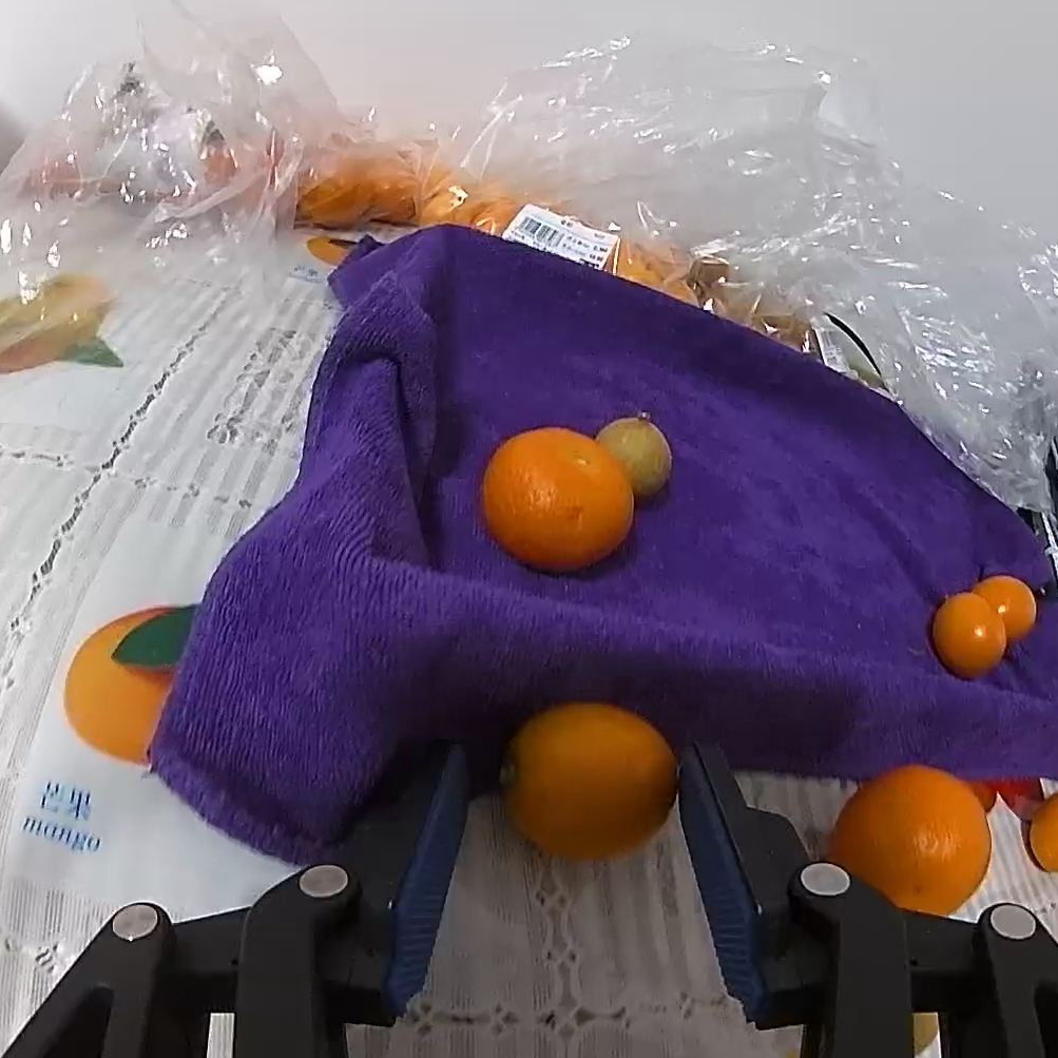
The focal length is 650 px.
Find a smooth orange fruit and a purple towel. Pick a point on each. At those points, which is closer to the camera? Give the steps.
Smooth orange fruit: at (557, 495), depth ~ 16.0 cm
Purple towel: at (762, 609), depth ~ 20.5 cm
Compare the depths: 16.0 < 20.5
Closer: smooth orange fruit
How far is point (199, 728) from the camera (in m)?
0.105
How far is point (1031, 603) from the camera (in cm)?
24.1
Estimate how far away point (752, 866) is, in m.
0.079
